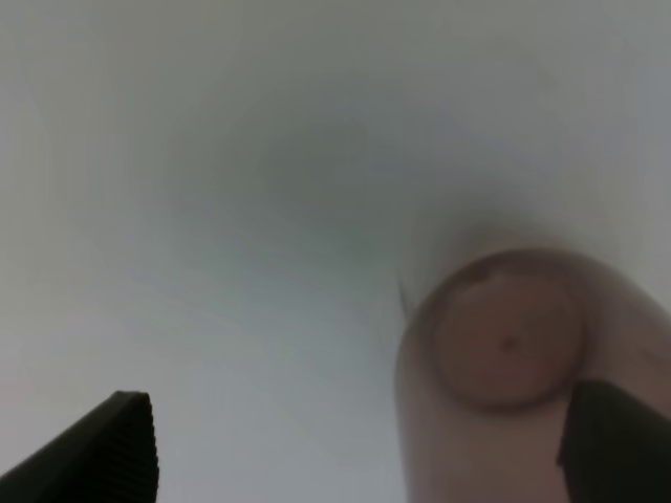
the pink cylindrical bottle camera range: 16.5cm
